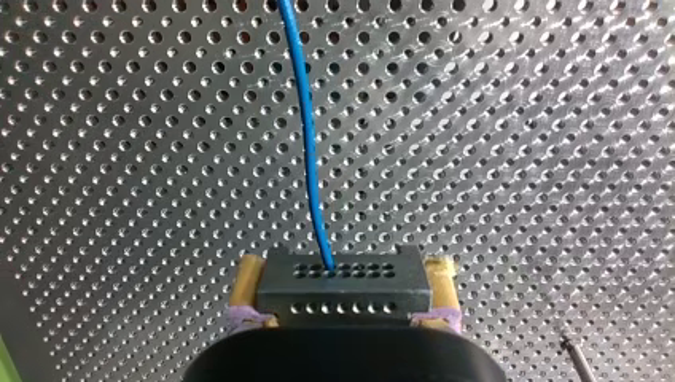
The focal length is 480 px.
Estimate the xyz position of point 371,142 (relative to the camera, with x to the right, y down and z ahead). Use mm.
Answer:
(24, -46, 357)

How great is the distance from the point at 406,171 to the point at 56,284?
33.7 centimetres

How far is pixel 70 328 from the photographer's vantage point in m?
0.470

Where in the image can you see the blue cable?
(308,136)

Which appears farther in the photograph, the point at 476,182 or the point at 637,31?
the point at 476,182

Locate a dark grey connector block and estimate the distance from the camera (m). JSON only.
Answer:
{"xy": [343, 285], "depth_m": 0.113}

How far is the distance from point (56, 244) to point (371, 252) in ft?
0.897

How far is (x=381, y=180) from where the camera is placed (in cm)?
37.3

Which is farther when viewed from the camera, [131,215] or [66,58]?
[131,215]

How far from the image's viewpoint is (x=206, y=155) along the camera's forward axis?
0.369 m

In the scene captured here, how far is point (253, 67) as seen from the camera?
333mm

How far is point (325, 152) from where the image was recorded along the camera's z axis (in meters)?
0.363

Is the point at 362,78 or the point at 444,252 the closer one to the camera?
the point at 362,78

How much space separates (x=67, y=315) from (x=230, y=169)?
237mm

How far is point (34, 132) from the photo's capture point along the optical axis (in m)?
0.368

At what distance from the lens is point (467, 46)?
32.0 centimetres

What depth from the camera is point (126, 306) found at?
453 millimetres

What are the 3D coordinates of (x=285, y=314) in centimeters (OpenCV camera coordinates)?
(-1.3, 2.6, 11.5)

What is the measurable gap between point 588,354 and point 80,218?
47.5cm
